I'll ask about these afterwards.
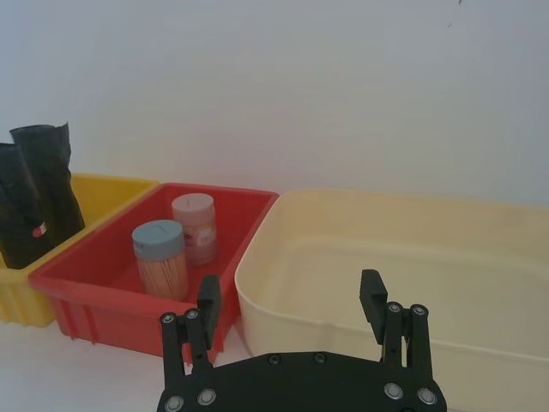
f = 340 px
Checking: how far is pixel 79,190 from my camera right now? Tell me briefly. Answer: Measured from the camera, pixel 79,190 is 53.4 centimetres away.
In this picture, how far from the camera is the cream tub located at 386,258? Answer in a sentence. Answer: The estimated depth of the cream tub located at 386,258 from the camera is 44.8 centimetres.
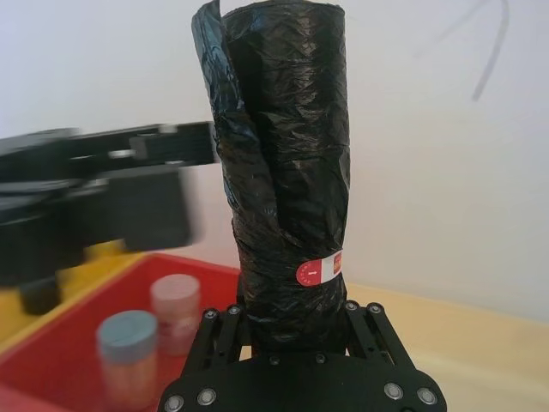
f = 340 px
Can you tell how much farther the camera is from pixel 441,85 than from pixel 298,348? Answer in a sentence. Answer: The difference in camera distance, pixel 441,85 minus pixel 298,348, is 26.1 centimetres.
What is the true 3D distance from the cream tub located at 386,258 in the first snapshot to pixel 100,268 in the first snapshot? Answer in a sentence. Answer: A string stretched from the cream tub located at 386,258 in the first snapshot to pixel 100,268 in the first snapshot would measure 34.9 centimetres.
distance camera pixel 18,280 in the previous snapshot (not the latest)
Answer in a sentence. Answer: The picture puts pixel 18,280 in the previous snapshot (not the latest) at a depth of 29.7 centimetres.
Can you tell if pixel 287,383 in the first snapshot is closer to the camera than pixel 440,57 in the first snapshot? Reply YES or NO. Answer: YES
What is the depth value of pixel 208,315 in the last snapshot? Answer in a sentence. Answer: Pixel 208,315 in the last snapshot lies at roughly 14.7 centimetres from the camera.
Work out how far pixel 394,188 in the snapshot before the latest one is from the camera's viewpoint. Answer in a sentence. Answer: The camera is separated from pixel 394,188 in the snapshot before the latest one by 50.4 centimetres.
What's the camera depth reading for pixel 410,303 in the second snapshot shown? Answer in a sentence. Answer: As far as I can tell, pixel 410,303 in the second snapshot shown is 41.0 centimetres from the camera.
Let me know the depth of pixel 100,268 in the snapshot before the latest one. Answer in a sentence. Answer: The camera's distance to pixel 100,268 in the snapshot before the latest one comes out to 37.3 centimetres.
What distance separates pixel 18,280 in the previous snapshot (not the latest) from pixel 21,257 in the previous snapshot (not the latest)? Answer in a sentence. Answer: Measured point to point, pixel 18,280 in the previous snapshot (not the latest) and pixel 21,257 in the previous snapshot (not the latest) are 9.7 centimetres apart.
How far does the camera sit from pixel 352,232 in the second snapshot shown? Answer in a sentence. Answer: As far as I can tell, pixel 352,232 in the second snapshot shown is 46.3 centimetres from the camera.
